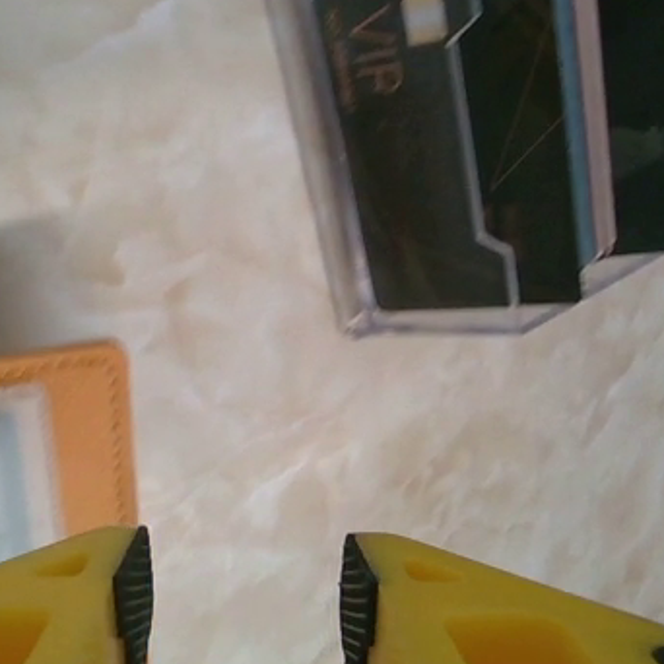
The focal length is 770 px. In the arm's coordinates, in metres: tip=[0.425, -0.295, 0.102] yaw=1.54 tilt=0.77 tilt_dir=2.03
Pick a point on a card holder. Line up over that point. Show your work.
Card holder: at (92, 447)
Spot straight below the gripper: (43, 449)
Error right in the image ≈ 0.009 m
Error up in the image ≈ -0.002 m
Image right, in the arm's axes = (cos(yaw), sin(yaw)) = (cos(1.54), sin(1.54)) = (0.031, 1.000)
Image up, in the arm's axes = (-sin(yaw), cos(yaw)) = (-1.000, 0.031)
Move = error right × image right + error up × image up = 0.009 × (0.031, 1.000) + (-0.002) × (-1.000, 0.031) = (0.002, 0.009) m
New position = tip + move = (0.425, -0.295) + (0.002, 0.009) = (0.427, -0.286) m
Length of the move = √(0.002² + 0.009²) = 0.009 m
Lined up to begin with (within 0.02 m)? 0.009 < 0.02, so yes
